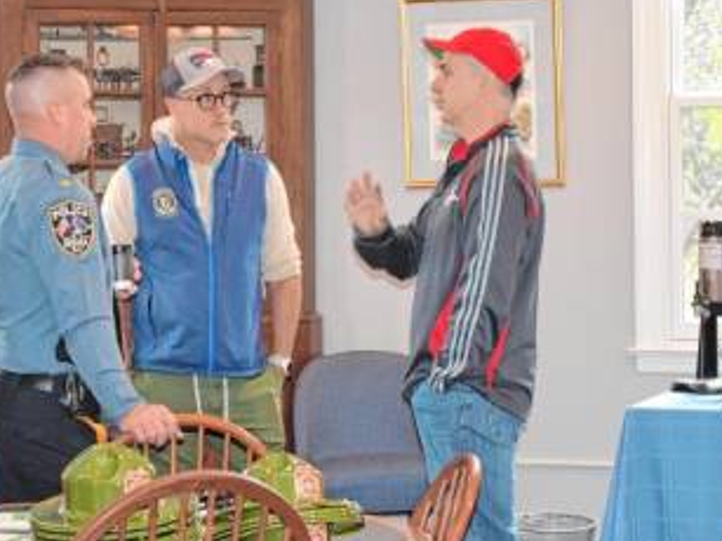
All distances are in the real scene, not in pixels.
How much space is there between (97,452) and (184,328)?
1.90 metres

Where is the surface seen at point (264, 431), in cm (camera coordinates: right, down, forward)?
(-24, 40, 512)

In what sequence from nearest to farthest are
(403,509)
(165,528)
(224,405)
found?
(165,528), (224,405), (403,509)

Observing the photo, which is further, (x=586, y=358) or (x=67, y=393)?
(x=586, y=358)

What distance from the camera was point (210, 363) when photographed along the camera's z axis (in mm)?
5067

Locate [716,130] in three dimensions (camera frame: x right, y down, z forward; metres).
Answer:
(1.22, -0.48, 7.22)

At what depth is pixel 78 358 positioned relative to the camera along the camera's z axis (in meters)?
4.14

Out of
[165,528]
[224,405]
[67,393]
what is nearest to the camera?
[165,528]

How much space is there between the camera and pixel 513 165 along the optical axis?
4.61 metres

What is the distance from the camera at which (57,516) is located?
3.21 meters

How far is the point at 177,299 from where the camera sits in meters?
5.10

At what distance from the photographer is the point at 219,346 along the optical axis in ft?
16.6

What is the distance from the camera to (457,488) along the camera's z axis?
138 inches

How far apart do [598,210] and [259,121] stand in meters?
1.21

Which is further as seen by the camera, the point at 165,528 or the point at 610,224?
the point at 610,224

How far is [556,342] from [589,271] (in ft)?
0.88

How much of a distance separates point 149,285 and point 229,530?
6.35ft

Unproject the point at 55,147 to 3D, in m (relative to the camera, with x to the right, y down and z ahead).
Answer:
(-0.65, -0.26, 4.37)

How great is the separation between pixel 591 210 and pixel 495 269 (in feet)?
8.99

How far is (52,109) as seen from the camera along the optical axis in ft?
14.3

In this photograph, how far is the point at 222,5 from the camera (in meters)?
6.98

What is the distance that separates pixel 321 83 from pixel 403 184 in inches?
18.2

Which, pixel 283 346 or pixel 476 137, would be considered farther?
pixel 283 346
